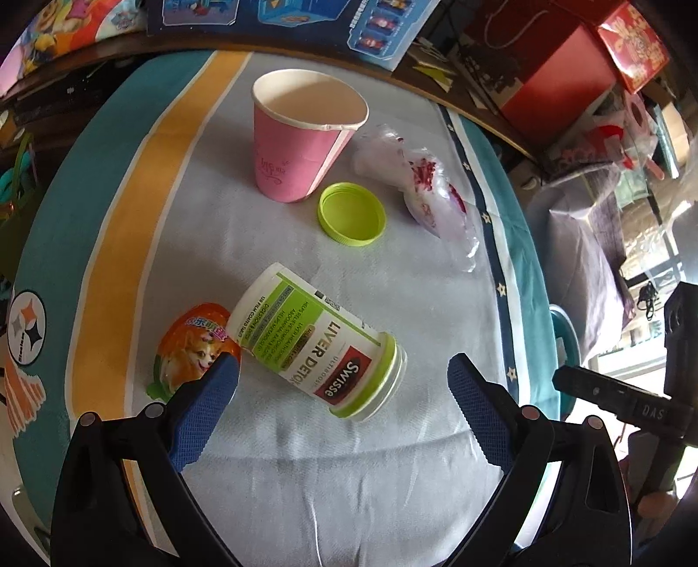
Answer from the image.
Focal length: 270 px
Q: what depth is the spot at (558, 346) at
Report lengths in millimeters. A rough figure will do.
A: 389 millimeters
Q: what depth is the spot at (284, 229) at
Report lengths in millimeters. A rough figure will do.
A: 190 millimeters
Q: what depth is the spot at (454, 452) at
Report lengths in millimeters. A rough figure will do.
A: 174 millimeters
Q: what depth is the spot at (535, 257) at
Report lengths in millimeters. A rough figure will do.
A: 306 millimeters
Q: what depth is the spot at (130, 384) at
Report lengths in millimeters. A rough figure will do.
A: 118 millimeters
